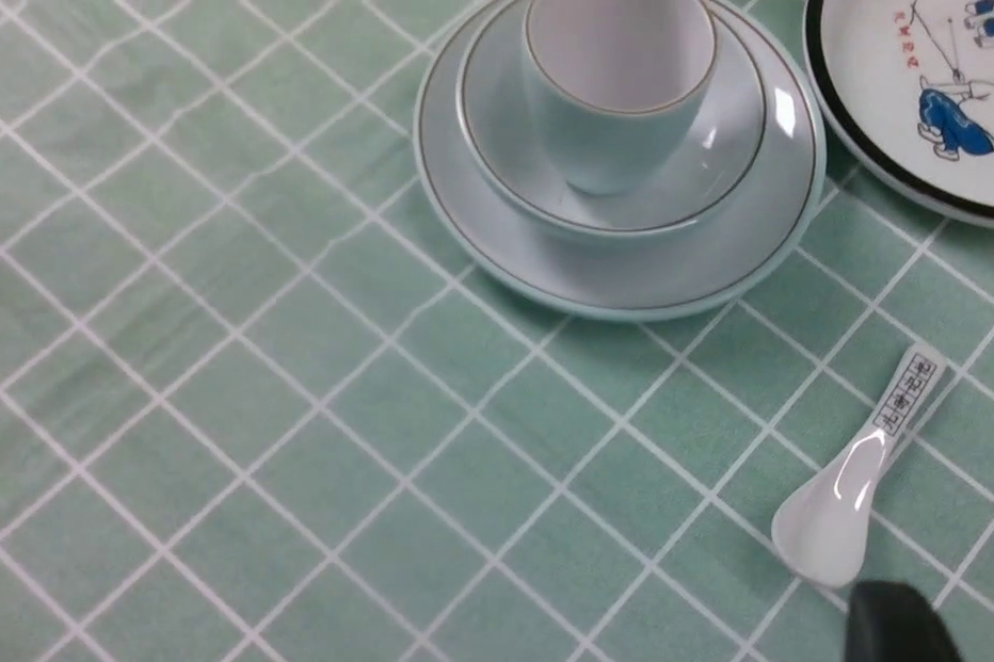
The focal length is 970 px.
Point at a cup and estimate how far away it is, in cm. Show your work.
Position in the image: (620, 54)
Opposite edges: (525, 97), (703, 97)
Size in pixels = 703 - 525 = 178 px
Real size ≈ 6.6 cm
Depth = focal length × real size / size in pixels = 970 × 6.6 / 178 = 36.0 cm
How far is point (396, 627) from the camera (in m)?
0.366
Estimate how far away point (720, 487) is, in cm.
39.7
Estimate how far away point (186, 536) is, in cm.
37.0
